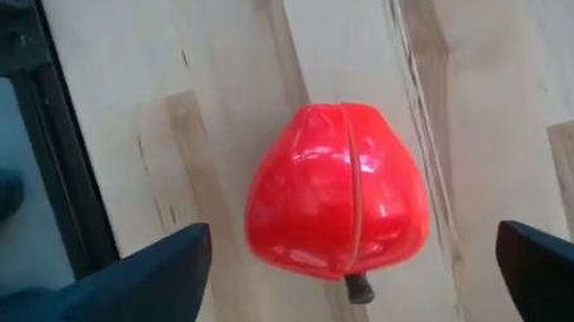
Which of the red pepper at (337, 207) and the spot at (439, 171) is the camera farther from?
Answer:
The spot at (439, 171).
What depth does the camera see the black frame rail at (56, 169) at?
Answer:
178mm.
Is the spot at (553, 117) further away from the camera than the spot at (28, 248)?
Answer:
Nope.
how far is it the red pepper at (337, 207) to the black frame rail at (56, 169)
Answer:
127mm.
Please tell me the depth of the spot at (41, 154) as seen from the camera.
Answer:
178mm.
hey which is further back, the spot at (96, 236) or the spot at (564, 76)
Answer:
The spot at (96, 236).
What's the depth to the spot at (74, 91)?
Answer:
176mm.
